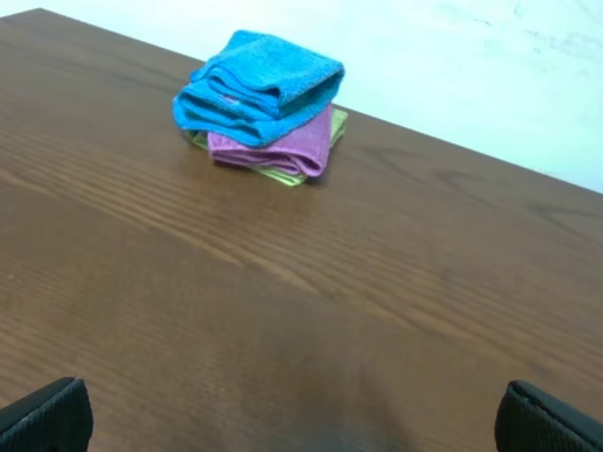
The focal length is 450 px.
Please say if the blue cloth at (264, 86) is on the left or right of the tool.

Left

How big is the gap between the gripper tips and the green cloth at (291, 179)? A rough figure will do.

34 centimeters

What's the range from the camera to the blue cloth at (264, 86)? A rough figure will do.

38 centimeters

Which direction along the image's vertical axis must the gripper shift to point at the blue cloth at (264, 86)?

Up

